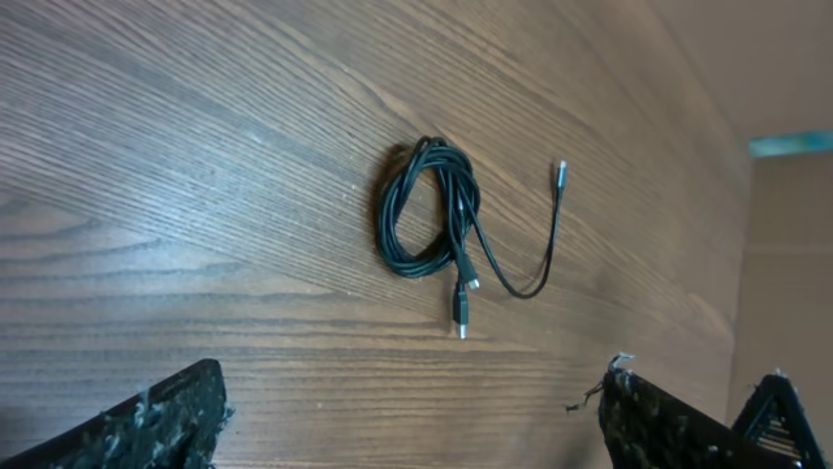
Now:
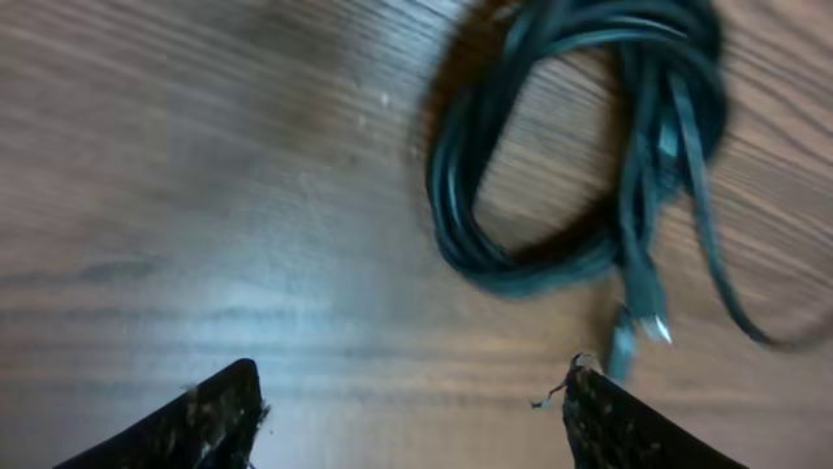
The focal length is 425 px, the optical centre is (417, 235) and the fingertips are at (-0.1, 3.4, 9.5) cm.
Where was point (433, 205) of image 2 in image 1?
[378, 236]
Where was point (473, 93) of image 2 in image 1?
[398, 189]
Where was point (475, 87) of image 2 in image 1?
[399, 186]
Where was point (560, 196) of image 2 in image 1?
[423, 233]
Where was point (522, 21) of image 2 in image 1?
[414, 158]
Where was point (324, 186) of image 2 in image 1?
[327, 226]
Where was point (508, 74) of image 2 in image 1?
[409, 180]
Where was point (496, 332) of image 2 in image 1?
[405, 307]
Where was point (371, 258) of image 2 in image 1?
[346, 261]
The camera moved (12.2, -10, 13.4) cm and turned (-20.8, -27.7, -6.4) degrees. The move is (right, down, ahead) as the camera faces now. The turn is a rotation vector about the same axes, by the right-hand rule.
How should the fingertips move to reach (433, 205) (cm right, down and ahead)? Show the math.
In image 1: (378, 236)
Lens distortion: small
Without the rotation = (378, 236) rotated by (20.8, 27.7, 6.4) degrees = (610, 73)
Disparity in x = 610 - 433 = 177 px
Pixels from centre = 610 - 417 = 193 px
Depth = (focal length × move right - pixels from centre × move ahead) / disparity = (425 × 12.2 - 193 × 13.4) / 177 = (5185 - 2586.2) / 177 = 2598.8 / 177 = 14.7 cm
Right of the camera = (x - centre x) × depth / focal length = (433 - 417) × 14.7 / 425 = 0.6 cm
Down from the camera = (y - centre y) × depth / focal length = (205 - 235) × 14.7 / 425 = -1.0 cm
Offset = (right, down, depth) - fingertips = (0.6, -1.0, 14.7) - (-0.1, 3.4, 9.5) = (0.7, -4.4, 5.2) cm
Is that point where the fingertips would close? no
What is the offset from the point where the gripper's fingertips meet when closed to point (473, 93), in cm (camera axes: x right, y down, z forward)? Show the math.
In image 1: (398, 189)
Lens distortion: small
Without the rotation = (398, 189) rotated by (20.8, 27.7, 6.4) degrees = (648, 11)
Disparity in x = 648 - 473 = 175 px
Pixels from centre = 648 - 417 = 231 px
Depth = (focal length × move right - pixels from centre × move ahead) / disparity = (425 × 12.2 - 231 × 13.4) / 175 = (5185 - 3095.4) / 175 = 2089.6 / 175 = 11.9 cm
Right of the camera = (x - centre x) × depth / focal length = (473 - 417) × 11.9 / 425 = 1.6 cm
Down from the camera = (y - centre y) × depth / focal length = (93 - 235) × 11.9 / 425 = -4.0 cm
Offset = (right, down, depth) - fingertips = (1.6, -4.0, 11.9) - (-0.1, 3.4, 9.5) = (1.7, -7.4, 2.4) cm
Is that point where the fingertips would close? no
